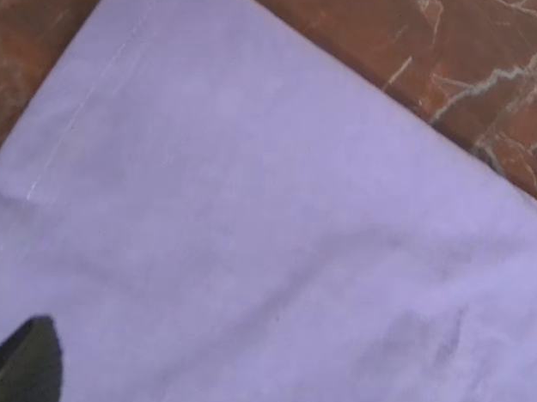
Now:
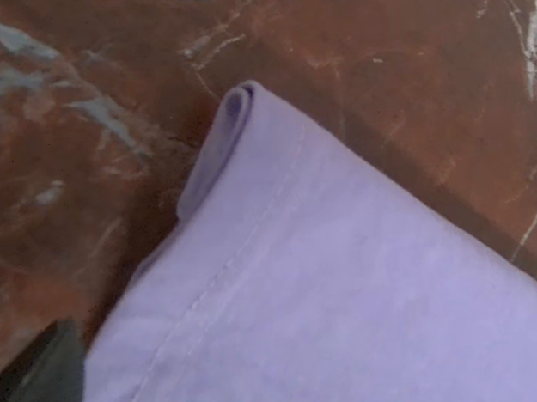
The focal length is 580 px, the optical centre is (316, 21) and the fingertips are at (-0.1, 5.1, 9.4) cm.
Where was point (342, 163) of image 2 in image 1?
out of view
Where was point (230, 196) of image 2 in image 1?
out of view
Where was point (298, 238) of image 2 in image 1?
[183, 24]
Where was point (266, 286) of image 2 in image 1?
[163, 56]
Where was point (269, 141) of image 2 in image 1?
out of view
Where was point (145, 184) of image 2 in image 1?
out of view
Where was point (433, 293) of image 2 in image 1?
[300, 89]
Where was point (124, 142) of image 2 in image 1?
out of view
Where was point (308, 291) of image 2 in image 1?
[196, 66]
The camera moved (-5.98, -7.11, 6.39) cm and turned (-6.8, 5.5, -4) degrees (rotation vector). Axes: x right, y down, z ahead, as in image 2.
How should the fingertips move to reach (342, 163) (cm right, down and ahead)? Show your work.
Same point in image 1: out of view, so can't triangulate
Estimated depth: about 13.5 cm
Right of the camera: about 0.6 cm
Down from the camera: about 3.1 cm
From the fingertips = (right, down, depth) - fingertips = (0.6, 3.1, 13.5) - (-0.1, 5.1, 9.4) = (0.7, -2.0, 4.1) cm
Between the fingers? no
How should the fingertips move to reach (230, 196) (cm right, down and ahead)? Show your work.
Same point in image 1: out of view, so can't triangulate
Estimated depth: about 11.8 cm
Right of the camera: about -1.7 cm
Down from the camera: about 3.3 cm
From the fingertips = (right, down, depth) - fingertips = (-1.7, 3.3, 11.8) - (-0.1, 5.1, 9.4) = (-1.6, -1.8, 2.4) cm
Between the fingers? no
